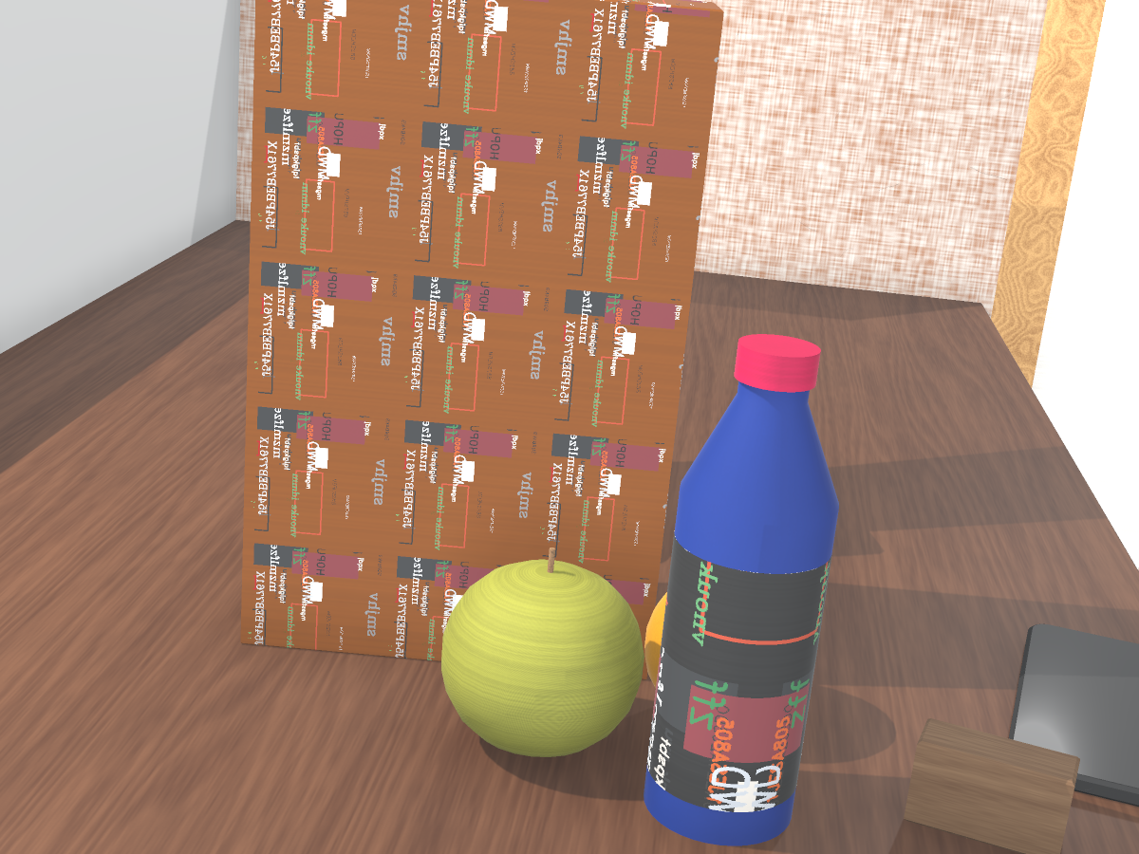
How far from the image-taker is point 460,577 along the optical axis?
0.706m

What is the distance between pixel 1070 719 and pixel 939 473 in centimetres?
35.0

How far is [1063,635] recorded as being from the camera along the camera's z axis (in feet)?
2.591

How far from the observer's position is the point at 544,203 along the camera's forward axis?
2.137 feet

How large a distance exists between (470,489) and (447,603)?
0.186ft

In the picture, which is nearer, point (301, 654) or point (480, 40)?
point (480, 40)

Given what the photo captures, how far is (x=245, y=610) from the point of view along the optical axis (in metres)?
0.714

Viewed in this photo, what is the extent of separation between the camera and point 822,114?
59.17 inches

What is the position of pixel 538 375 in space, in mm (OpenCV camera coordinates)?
(-13, -22, 675)

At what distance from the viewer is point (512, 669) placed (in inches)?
23.97

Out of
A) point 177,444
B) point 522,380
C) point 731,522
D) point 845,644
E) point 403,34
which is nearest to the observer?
point 731,522

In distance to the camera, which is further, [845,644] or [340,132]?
[845,644]

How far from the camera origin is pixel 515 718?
0.613 meters

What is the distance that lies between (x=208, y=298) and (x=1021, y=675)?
2.593 ft

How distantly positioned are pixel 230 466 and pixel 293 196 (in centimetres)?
31.8

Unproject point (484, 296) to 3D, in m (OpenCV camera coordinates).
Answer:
(-0.036, -0.056, 0.665)

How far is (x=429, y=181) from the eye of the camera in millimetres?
650

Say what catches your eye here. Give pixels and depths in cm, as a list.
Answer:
- box [464,303]: 66.6 cm
- bottle [744,607]: 56.7 cm
